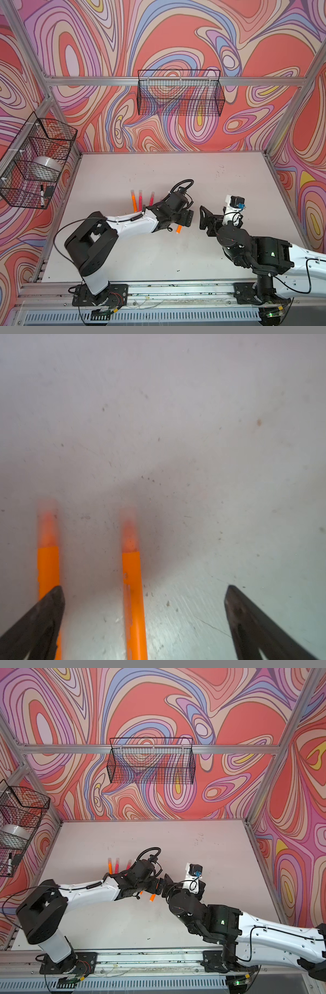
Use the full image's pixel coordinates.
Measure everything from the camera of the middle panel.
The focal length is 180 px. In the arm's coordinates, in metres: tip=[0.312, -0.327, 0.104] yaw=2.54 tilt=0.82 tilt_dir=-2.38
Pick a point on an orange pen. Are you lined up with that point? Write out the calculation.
Orange pen: pixel (134, 587)
Spot straight below the gripper: (127, 584)
Error right in the image ≈ 0.006 m
Error up in the image ≈ -0.003 m
Image right, in the arm's axes = (cos(yaw), sin(yaw)) = (cos(2.54), sin(2.54)) = (-0.824, 0.566)
Image up, in the arm's axes = (-sin(yaw), cos(yaw)) = (-0.566, -0.824)
Move = error right × image right + error up × image up = 0.006 × (-0.824, 0.566) + (-0.003) × (-0.566, -0.824) = (-0.003, 0.006) m
Target = tip + move = (0.312, -0.327) + (-0.003, 0.006) = (0.309, -0.321) m
Distance to move = √((-0.003)² + 0.006²) = 0.007 m
Lined up (within 0.02 m)? 0.007 < 0.02, so yes
